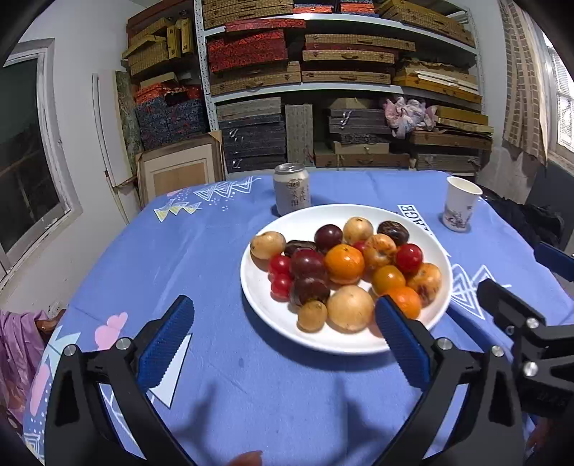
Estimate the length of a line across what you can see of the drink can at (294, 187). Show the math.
Actual size ~ 6.0 cm
Edge pixels: (274, 190), (309, 186)
Size in the image = sqrt((309 - 274)**2 + (190 - 186)**2) = 35 px
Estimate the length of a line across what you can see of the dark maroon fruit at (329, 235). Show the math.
Actual size ~ 3.7 cm
Edge pixels: (316, 244), (340, 228)
Size in the image = sqrt((340 - 316)**2 + (244 - 228)**2) = 29 px
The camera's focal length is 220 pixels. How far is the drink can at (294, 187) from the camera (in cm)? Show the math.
Distance from the camera = focal length * actual size / size in the image = 220 * 6.0 / 35 = 37.7 cm
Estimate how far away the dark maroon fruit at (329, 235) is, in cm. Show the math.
Distance from the camera = focal length * actual size / size in the image = 220 * 3.7 / 29 = 28.1 cm
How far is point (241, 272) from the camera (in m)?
0.24
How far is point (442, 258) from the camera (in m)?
0.22
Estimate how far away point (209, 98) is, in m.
1.08
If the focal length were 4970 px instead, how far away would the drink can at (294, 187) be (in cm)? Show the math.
Distance from the camera = focal length * actual size / size in the image = 4970 * 6.0 / 35 = 852.0 cm
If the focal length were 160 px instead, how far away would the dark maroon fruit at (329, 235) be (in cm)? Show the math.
Distance from the camera = focal length * actual size / size in the image = 160 * 3.7 / 29 = 20.4 cm
